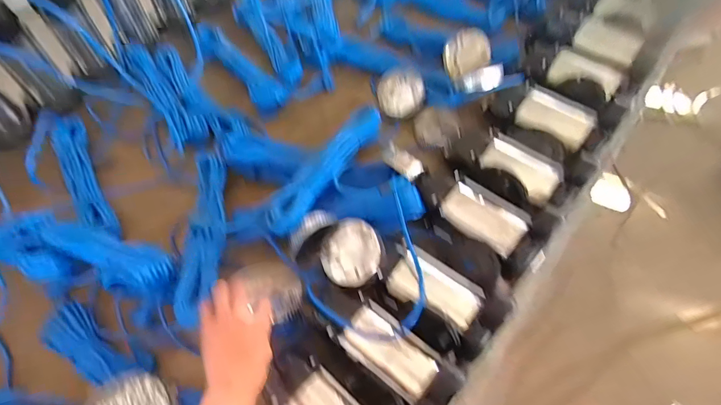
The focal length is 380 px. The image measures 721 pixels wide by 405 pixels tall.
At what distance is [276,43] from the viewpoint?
971 millimetres

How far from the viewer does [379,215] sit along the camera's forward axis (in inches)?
26.67

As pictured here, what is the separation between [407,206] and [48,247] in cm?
65.1

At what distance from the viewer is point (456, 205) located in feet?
2.305

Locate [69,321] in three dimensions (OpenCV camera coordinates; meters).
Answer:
(-0.480, 0.197, 0.602)

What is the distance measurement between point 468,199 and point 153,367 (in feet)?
2.015

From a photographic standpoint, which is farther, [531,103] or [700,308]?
[700,308]

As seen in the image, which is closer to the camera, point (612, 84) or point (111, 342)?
point (111, 342)

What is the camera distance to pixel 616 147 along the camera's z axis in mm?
865

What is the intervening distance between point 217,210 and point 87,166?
1.118 ft

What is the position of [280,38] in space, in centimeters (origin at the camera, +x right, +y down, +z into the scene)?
(-20.1, -40.8, 97.7)

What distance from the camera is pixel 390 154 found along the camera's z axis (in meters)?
0.758

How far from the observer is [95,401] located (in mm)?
529

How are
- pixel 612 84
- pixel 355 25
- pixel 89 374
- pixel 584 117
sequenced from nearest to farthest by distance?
pixel 89 374, pixel 584 117, pixel 612 84, pixel 355 25

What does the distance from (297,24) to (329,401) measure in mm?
912

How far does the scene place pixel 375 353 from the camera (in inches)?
22.06

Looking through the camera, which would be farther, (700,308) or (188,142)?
(700,308)

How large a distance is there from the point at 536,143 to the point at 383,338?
533mm

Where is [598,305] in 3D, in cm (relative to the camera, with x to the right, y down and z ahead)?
(89.9, 39.2, 148.1)

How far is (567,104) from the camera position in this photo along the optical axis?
2.710ft

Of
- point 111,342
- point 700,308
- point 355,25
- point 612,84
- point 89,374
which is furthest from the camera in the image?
point 700,308

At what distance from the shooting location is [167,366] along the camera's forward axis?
615 millimetres

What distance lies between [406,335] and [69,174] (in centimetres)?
74.9
